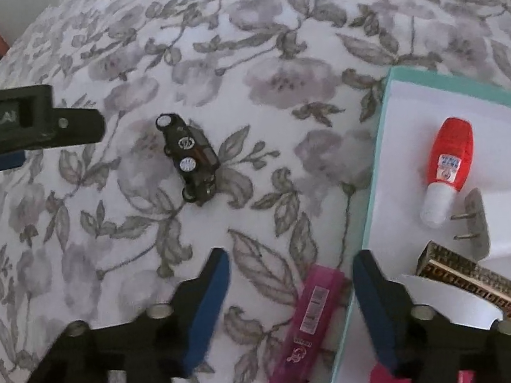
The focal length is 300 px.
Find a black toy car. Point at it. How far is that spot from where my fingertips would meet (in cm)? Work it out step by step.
Where the fingertips would meet: at (290, 258), depth ≈ 12.9 cm
Black toy car: at (195, 160), depth ≈ 17.5 cm
Ahead = object depth - fingertip depth = 17.5 - 12.9 = 4.6 cm
Right of the fingertips ≈ -5.8 cm
Down from the fingertips ≈ -4.7 cm
Straight-line distance = √(ahead² + right² + down²) = √(4.6² + (-5.8)² + (-4.7)²) = 8.8 cm
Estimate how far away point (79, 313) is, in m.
0.17
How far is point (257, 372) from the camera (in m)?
0.14
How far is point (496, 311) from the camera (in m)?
0.10
